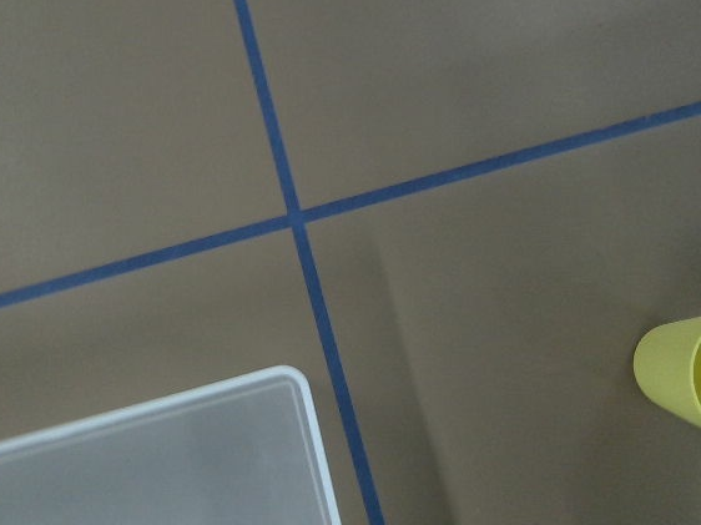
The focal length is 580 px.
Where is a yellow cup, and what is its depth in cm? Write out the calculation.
Pixel: (666, 356)
Endpoints: (667, 324), (667, 409)
Size in pixels = 409 - 324 = 85 px
True size: about 5.3 cm
Depth = focal length * true size / size in pixels = 580 * 5.3 / 85 = 36.2 cm
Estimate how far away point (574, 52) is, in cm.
43.3
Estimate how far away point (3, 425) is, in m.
0.404
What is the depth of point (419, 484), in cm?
38.8
